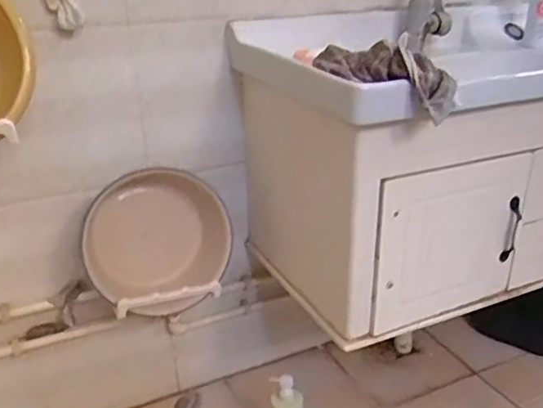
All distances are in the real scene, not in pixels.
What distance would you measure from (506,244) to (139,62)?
80.0 cm

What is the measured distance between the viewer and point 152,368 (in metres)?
1.476

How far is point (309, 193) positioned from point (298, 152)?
0.078 m

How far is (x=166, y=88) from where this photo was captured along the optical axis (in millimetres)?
1218

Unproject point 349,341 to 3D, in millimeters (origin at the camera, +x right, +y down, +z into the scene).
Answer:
(145, 253, 1050)

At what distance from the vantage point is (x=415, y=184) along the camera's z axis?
0.987 metres

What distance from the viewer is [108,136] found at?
119.1 cm

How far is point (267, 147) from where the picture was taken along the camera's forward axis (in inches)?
48.37

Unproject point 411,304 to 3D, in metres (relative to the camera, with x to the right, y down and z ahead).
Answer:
(0.256, 0.184, 1.042)

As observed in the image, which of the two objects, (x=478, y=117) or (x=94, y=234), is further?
(x=94, y=234)

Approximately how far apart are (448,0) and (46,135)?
1018 millimetres

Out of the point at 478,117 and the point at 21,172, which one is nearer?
the point at 478,117

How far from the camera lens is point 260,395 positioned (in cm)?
153.3

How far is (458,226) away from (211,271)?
0.545 metres

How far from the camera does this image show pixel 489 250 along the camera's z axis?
1133mm

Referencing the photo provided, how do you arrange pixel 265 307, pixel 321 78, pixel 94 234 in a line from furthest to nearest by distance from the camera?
pixel 265 307 > pixel 94 234 > pixel 321 78

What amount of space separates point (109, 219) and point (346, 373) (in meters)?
0.779

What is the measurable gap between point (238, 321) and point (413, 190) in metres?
0.713

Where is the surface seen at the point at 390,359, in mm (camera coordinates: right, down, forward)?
(336, 437, 1592)

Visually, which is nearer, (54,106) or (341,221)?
(341,221)

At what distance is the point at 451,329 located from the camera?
1.666 m

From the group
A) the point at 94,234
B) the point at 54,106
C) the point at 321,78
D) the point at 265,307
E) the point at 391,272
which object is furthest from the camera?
the point at 265,307

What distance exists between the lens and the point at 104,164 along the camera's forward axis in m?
1.203
